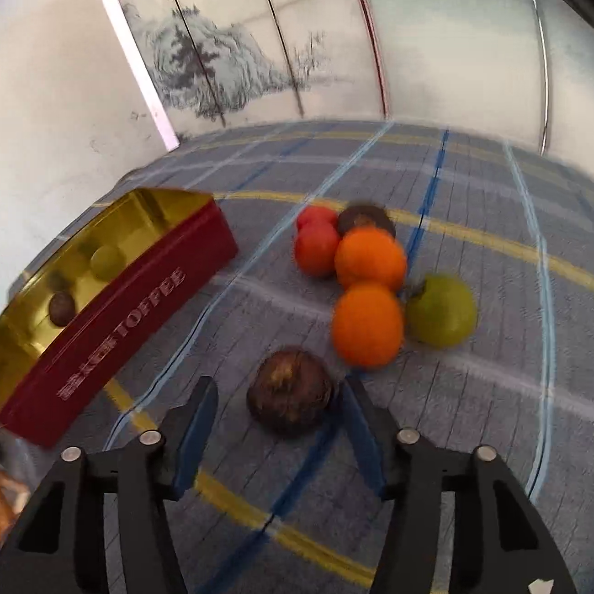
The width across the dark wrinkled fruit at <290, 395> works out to 0.032 meters.
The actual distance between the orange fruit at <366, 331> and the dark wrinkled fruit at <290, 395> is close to 0.041 meters.
